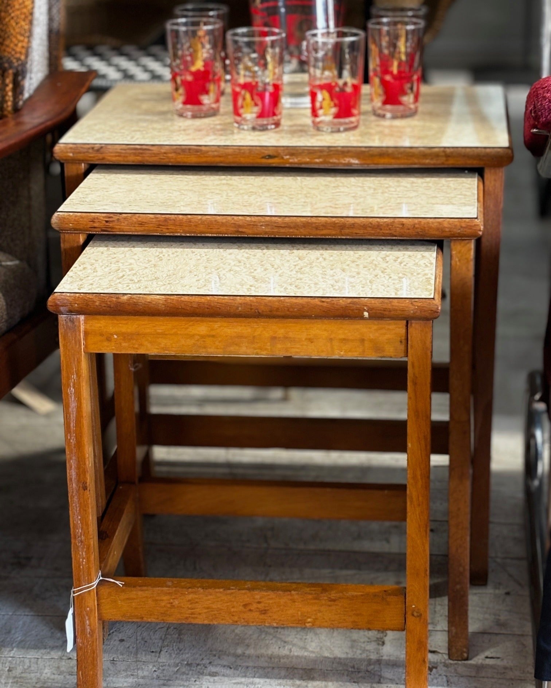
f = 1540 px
Tip to tip, the white paper price tag at (69, 628) measures about 6cm.
Physically, the tumbler glass at (335, 78) is about 11cm in length.
For the tumbler glass at (335, 78), the width is 6cm.
The tumbler glass at (335, 78) lies at roughly 174cm from the camera.
